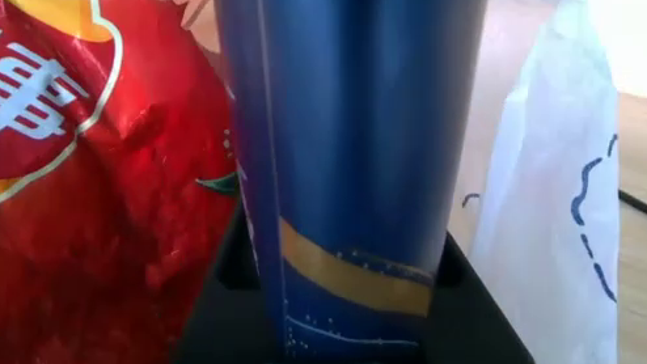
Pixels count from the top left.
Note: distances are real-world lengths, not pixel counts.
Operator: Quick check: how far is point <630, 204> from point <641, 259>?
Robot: Approximately 4.8 cm.
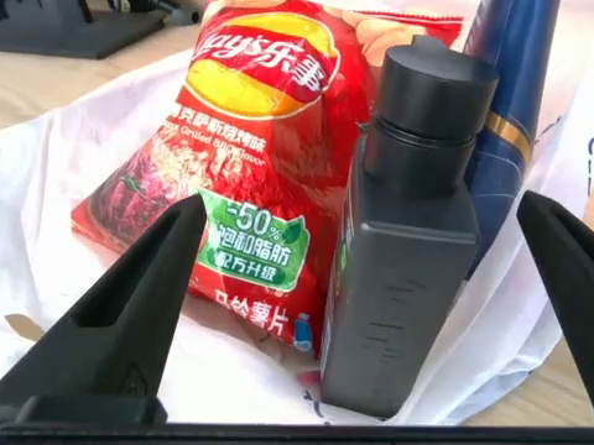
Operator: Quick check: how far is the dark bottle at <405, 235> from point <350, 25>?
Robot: Approximately 15.2 cm.
